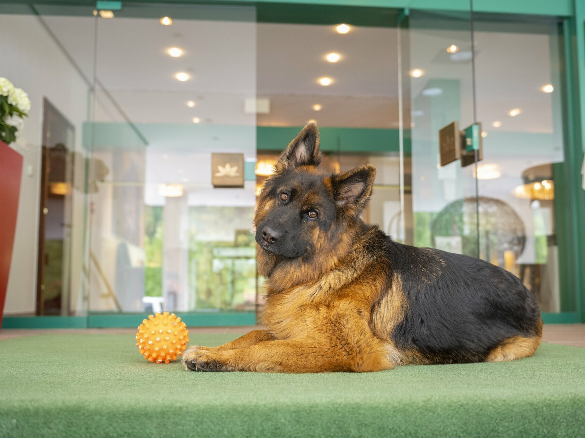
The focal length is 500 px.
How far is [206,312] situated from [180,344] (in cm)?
418

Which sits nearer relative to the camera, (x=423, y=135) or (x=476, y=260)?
(x=476, y=260)

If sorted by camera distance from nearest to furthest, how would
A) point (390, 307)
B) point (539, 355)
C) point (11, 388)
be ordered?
point (11, 388) < point (390, 307) < point (539, 355)

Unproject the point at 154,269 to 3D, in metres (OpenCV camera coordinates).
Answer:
(-1.80, 0.67, 6.52)

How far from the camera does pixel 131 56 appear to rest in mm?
6480

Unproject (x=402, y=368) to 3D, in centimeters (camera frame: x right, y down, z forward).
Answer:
(47, 65, 214)

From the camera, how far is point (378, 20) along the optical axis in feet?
21.0

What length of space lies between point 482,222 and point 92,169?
5.37 metres

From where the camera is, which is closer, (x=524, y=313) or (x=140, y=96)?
(x=524, y=313)

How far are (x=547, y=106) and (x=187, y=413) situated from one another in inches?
267

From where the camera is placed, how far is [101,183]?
20.8ft

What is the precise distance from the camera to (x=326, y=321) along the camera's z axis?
2.09m

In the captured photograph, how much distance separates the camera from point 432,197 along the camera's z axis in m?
5.85

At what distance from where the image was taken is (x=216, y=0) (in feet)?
19.6

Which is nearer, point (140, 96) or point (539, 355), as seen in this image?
point (539, 355)

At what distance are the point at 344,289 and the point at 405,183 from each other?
452 centimetres

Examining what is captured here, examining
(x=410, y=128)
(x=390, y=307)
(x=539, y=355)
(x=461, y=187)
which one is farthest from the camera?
(x=410, y=128)

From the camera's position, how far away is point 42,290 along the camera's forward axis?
6.67 metres

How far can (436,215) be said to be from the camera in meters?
5.75

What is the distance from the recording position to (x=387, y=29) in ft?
23.2

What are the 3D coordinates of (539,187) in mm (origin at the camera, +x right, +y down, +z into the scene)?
(3395, -430, 6807)

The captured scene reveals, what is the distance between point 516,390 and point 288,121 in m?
7.38

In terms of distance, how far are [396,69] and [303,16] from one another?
8.11 feet
